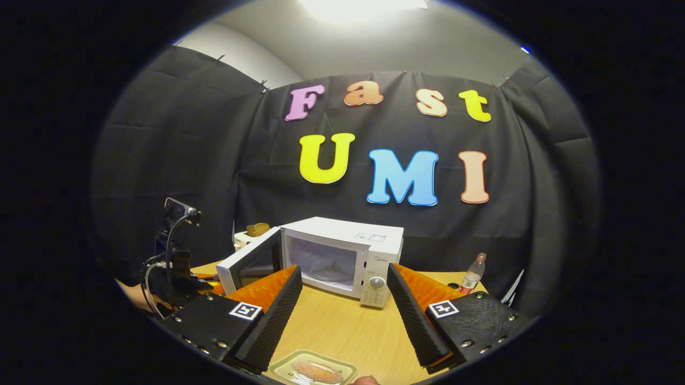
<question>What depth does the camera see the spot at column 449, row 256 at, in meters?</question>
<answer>Roughly 0.725 m from the viewpoint.</answer>
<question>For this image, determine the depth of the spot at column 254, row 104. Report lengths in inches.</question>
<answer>I'd say 47.4 in.</answer>
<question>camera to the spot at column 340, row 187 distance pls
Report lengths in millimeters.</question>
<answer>949 mm, roughly.</answer>
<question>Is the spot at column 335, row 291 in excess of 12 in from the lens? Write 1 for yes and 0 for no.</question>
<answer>1</answer>
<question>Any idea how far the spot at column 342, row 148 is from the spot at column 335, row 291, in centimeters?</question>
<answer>approx 81.9 cm</answer>
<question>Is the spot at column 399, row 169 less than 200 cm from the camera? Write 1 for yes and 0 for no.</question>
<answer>1</answer>
